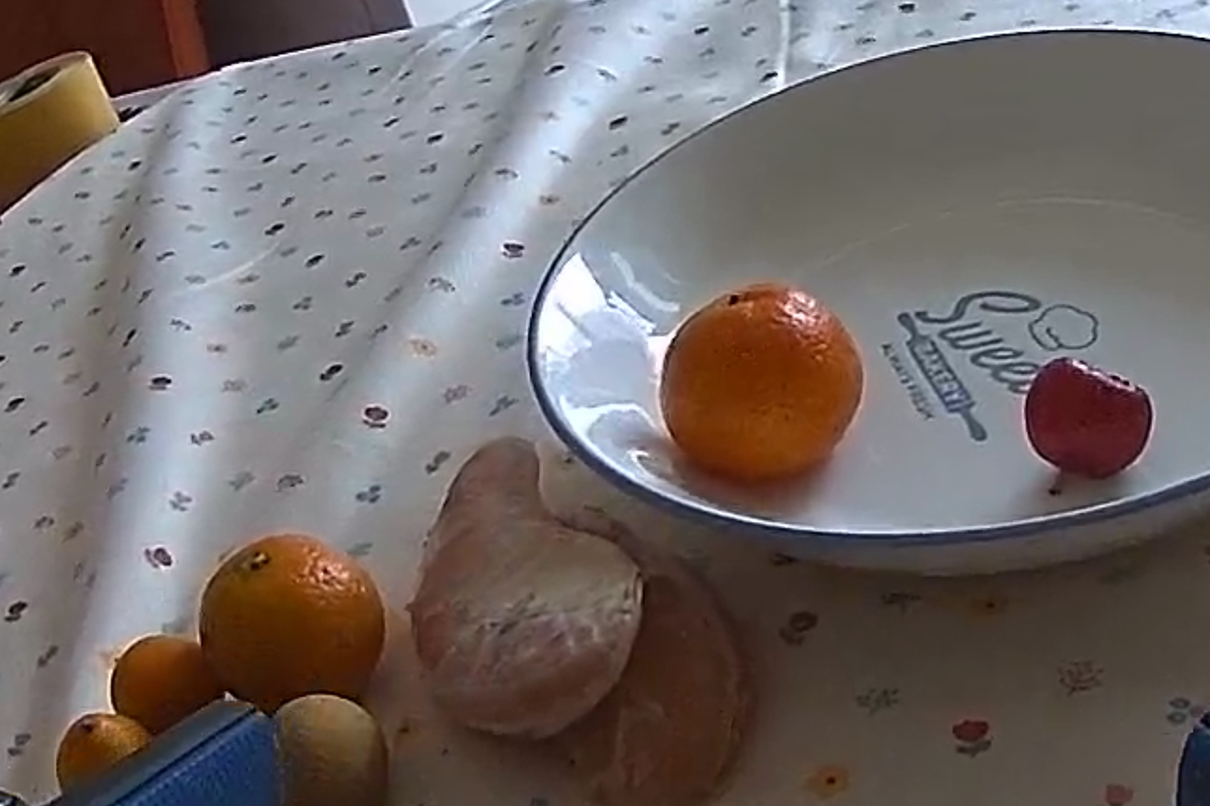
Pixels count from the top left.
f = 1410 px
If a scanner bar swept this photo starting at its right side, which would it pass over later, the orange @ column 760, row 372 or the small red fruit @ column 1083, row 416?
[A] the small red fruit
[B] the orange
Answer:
B
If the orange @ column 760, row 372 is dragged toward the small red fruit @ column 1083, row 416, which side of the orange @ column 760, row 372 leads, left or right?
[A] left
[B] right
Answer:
B
